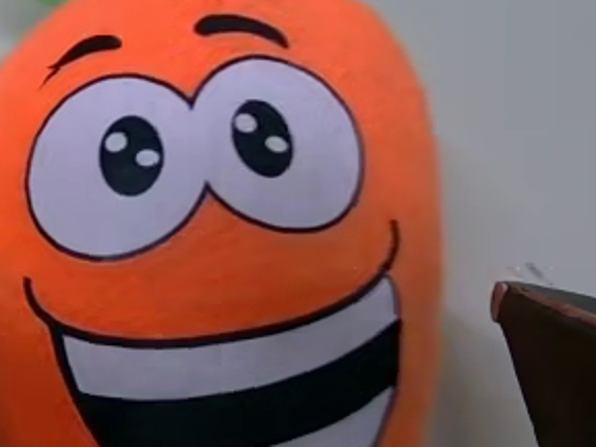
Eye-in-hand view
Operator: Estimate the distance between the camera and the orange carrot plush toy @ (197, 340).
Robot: 88 mm
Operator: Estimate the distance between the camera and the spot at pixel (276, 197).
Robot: 93 mm
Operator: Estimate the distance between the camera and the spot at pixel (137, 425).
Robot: 87 mm
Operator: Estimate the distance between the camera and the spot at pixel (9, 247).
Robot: 91 mm
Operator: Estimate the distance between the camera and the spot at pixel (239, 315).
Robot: 89 mm
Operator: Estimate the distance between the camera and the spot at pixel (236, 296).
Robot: 89 mm
